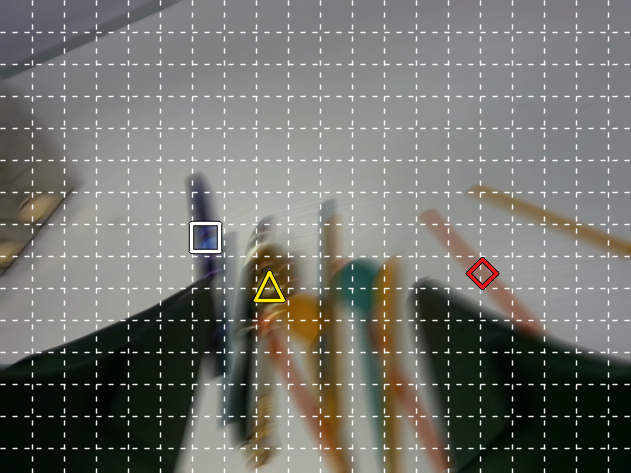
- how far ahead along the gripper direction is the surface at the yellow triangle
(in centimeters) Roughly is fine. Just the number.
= 11
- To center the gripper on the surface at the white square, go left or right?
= left
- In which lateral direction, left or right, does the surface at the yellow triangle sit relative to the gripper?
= left
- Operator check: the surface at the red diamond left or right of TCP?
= right
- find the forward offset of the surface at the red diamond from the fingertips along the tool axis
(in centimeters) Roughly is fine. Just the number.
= 10
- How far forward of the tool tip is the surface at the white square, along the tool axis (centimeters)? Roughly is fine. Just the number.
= 18
